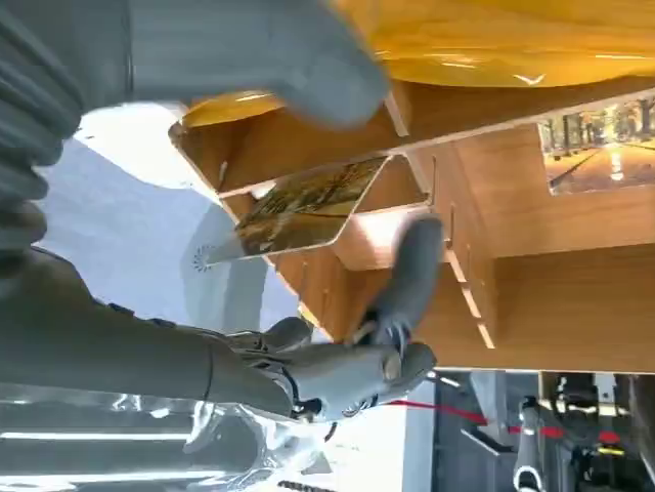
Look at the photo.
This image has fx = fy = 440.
### The point at (x=604, y=309) and the card at (x=302, y=210): distance? Reply in plain English.
Straight-line distance, the point at (x=604, y=309) to the card at (x=302, y=210): 15.6 cm.

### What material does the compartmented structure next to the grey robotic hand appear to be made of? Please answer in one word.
Wood

### what depth is the card at (x=302, y=210) at
Answer in a sentence.
The distance from the camera to the card at (x=302, y=210) is 15.0 cm.

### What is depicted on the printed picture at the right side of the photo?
It shows a path running between trees in autumn colours.

### camera-to-point at (x=604, y=309) minus camera-to-point (x=333, y=189)? Answer in a sentence.
The difference in camera distance, the point at (x=604, y=309) minus point (x=333, y=189), is 4.9 cm.

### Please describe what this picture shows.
Grey robotic hands are positioned beside a brown wooden structure with compartments and printed scenic pictures, with a glossy yellow-orange object along the top of the view and equipment in the background.

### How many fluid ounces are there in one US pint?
16 US fluid ounces

